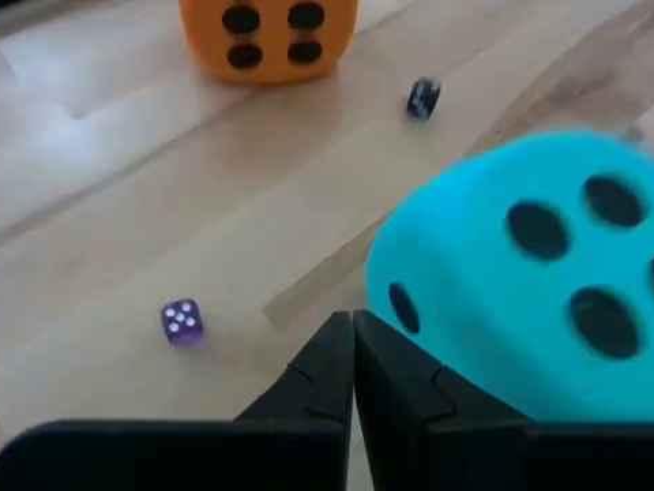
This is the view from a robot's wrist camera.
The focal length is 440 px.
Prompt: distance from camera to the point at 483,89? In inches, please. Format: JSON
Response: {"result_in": 9.8}

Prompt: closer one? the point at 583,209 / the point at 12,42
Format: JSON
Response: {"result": "point at 583,209"}

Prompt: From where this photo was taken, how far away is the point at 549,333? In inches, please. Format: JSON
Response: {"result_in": 3.8}

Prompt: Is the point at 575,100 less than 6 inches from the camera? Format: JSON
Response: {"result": false}

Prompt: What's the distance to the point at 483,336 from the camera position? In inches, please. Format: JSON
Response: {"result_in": 4.0}

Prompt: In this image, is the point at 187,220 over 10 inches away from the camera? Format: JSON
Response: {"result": false}

